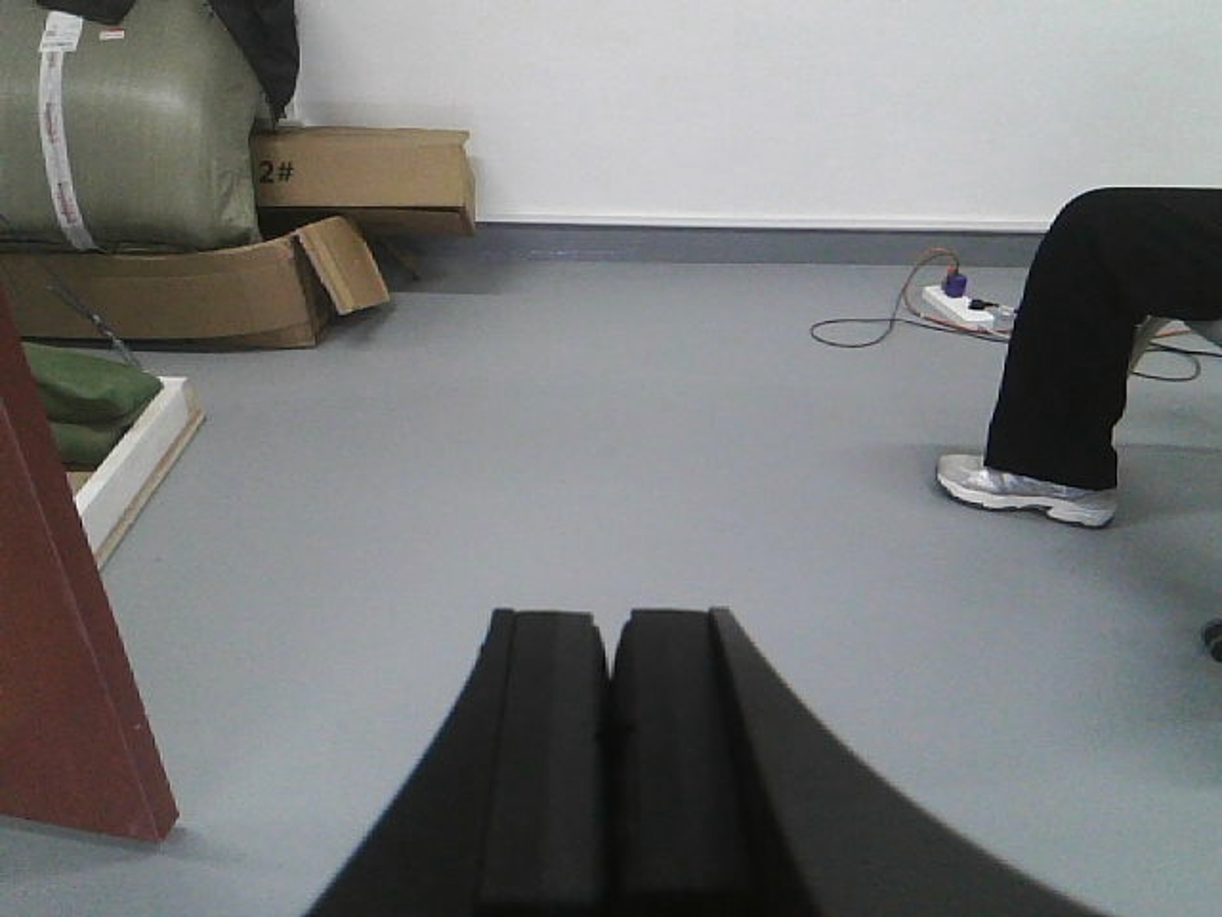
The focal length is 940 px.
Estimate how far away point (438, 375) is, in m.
2.074
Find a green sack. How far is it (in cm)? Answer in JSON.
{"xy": [96, 396], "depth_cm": 164.0}
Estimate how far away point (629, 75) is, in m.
2.399
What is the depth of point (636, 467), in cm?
178.1
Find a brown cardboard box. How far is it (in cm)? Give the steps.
Pixel: (396, 180)
Opposite edges: (363, 128), (363, 230)
Span in pixels = 230 − 128 = 102 px
Physical span ≈ 26.0 cm
Distance from the camera = focal length × physical span / span in pixels = 940 × 26.0 / 102 = 239.6 cm
